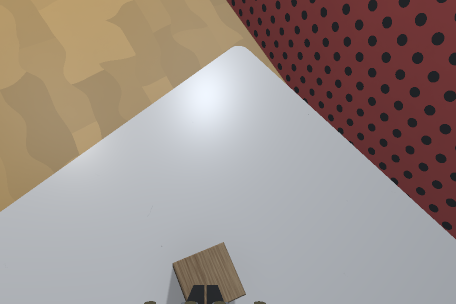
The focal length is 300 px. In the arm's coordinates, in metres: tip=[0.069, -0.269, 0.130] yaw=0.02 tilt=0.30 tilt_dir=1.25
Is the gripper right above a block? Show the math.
Block: pixel (209, 273)
Where the gripper would land: (196, 297)
Gap right in the picture ≈ 0.009 m
Gap up in the picture ≈ 0.017 m
Picture right, in the arm's axes = (cos(yaw), sin(yaw)) = (cos(0.02), sin(0.02)) = (1.000, 0.020)
Picture up, in the arm's axes = (-sin(yaw), cos(yaw)) = (-0.020, 1.000)
Move = gap right × picture right + gap up × picture up = 0.009 × (1.000, 0.020) + 0.017 × (-0.020, 1.000) = (0.009, 0.017) m
Target = tip + move = (0.069, -0.269) + (0.009, 0.017) = (0.078, -0.252) m
Length of the move = √(0.009² + 0.017²) = 0.019 m
Lined up (within 0.02 m)? 0.019 < 0.02, so yes
